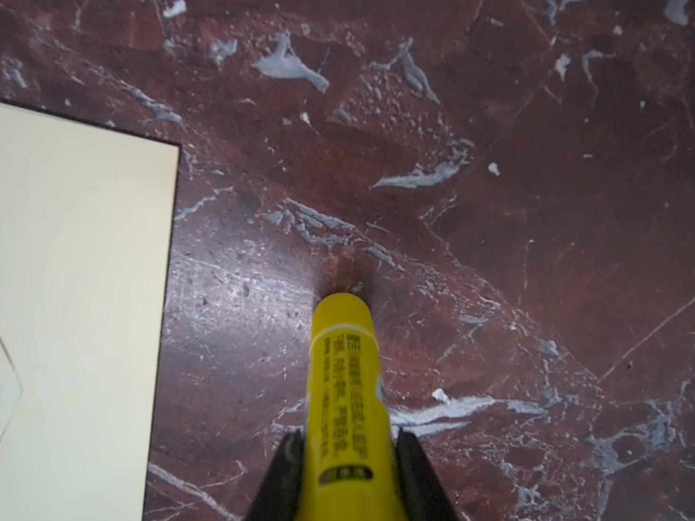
[INFO] greater camera distance (the yellow cylindrical glue stick near column 342, row 363, the surface at column 258, row 459): the surface at column 258, row 459
[INFO] measured depth of the envelope near column 64, row 262: 14.0 centimetres
[INFO] range to the surface at column 25, row 20: 11.3 centimetres
[INFO] the surface at column 203, row 357 distance from lens: 16.0 centimetres
[INFO] the surface at column 570, row 119 observed depth: 13.7 centimetres
[INFO] range to the surface at column 577, row 49: 12.8 centimetres
[INFO] closest to lens, the surface at column 32, row 519 or the surface at column 547, row 20: the surface at column 547, row 20
